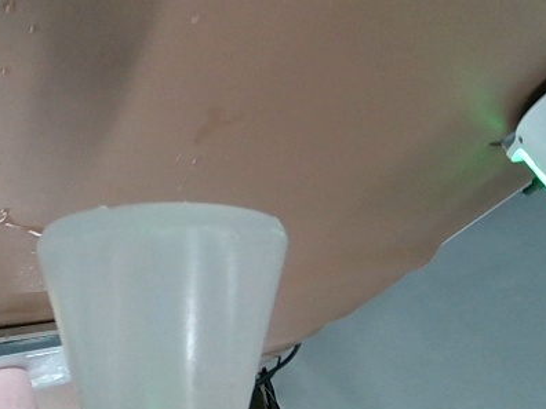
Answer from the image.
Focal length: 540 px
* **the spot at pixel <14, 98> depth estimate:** 0.30 m
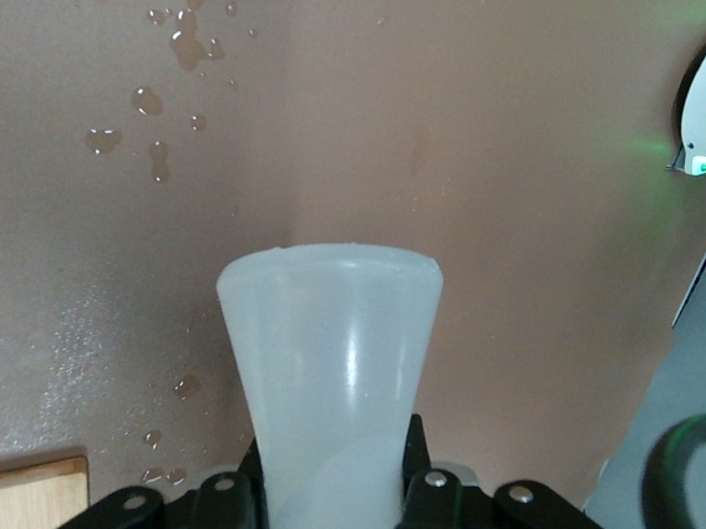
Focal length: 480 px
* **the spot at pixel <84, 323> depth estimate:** 0.32 m
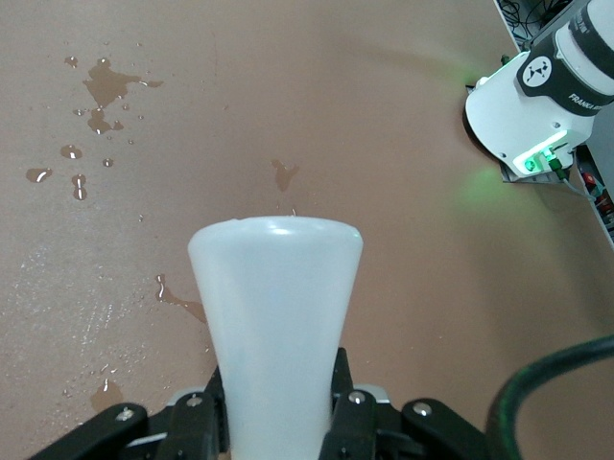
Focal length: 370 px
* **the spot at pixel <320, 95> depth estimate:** 0.48 m
